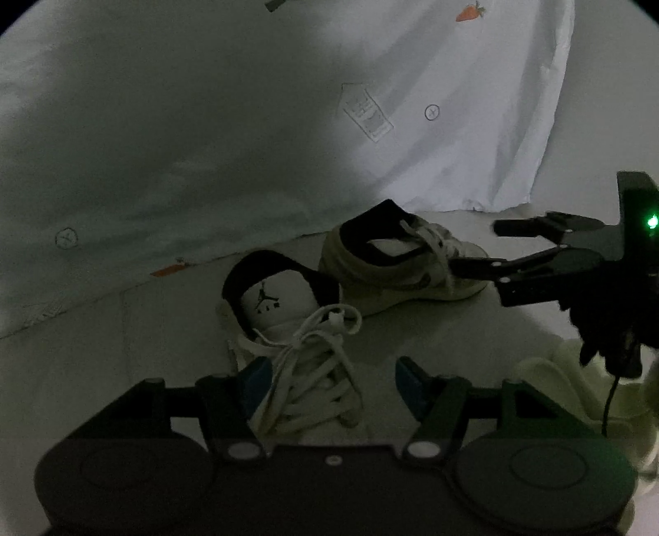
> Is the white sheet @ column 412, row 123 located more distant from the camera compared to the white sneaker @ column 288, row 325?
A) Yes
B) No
A
